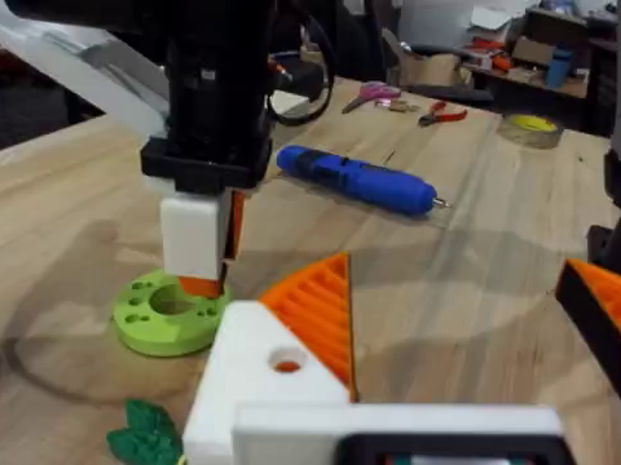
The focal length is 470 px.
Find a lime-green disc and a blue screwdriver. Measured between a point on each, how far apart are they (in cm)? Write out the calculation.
Lime-green disc: at (166, 320), depth ≈ 34.9 cm
Blue screwdriver: at (382, 186), depth ≈ 54.3 cm
Difference across the image ≈ 21.3 cm
Depth difference = 54.3 - 34.9 = 19.4 cm
Straight-line distance = √(difference across the image² + depth difference²) = √(21.3² + 19.4²) = 28.8 cm
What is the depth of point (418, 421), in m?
0.099
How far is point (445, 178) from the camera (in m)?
0.654
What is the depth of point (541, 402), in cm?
35.1
